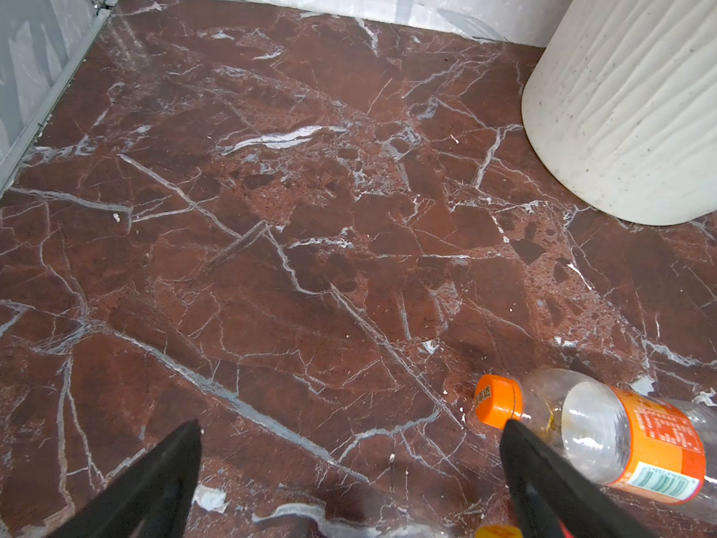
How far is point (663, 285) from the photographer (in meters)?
0.281

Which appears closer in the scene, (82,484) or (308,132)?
(82,484)

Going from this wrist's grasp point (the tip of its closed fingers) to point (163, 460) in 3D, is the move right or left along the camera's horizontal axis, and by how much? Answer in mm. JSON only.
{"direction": "left", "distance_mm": 46}

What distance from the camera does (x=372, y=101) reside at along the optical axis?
0.323 meters

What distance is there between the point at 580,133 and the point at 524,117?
0.076 m

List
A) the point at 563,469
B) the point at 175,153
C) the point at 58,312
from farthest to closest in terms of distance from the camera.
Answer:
the point at 175,153 → the point at 58,312 → the point at 563,469

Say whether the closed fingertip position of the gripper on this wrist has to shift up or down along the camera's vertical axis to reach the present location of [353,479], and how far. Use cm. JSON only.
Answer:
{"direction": "down", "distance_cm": 8.3}

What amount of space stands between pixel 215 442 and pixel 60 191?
0.794ft

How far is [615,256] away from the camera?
287mm

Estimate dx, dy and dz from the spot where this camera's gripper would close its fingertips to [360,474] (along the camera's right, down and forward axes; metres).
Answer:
(0.005, 0.080, 0.112)

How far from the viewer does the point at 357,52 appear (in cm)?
34.6

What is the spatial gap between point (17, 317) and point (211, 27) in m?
0.327

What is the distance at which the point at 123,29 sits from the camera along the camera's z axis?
32.4cm

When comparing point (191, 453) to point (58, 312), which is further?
point (58, 312)

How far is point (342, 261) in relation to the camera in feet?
0.845

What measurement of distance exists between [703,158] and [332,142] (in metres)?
0.286

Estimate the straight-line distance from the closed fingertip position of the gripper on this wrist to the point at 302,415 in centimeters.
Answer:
13.5

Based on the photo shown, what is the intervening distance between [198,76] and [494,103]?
0.321m

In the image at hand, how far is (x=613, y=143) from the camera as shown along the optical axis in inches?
9.90

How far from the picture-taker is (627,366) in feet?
0.827

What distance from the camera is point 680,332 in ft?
0.875

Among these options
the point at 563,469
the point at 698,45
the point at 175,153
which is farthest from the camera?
the point at 175,153

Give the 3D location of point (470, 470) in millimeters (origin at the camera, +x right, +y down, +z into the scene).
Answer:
(78, 132, 214)

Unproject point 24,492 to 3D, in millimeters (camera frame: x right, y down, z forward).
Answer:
(-210, 132, 183)

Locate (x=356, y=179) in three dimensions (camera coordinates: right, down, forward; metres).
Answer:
(-0.003, -0.080, 0.287)

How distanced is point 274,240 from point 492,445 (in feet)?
0.733

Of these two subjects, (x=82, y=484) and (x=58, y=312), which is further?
(x=58, y=312)
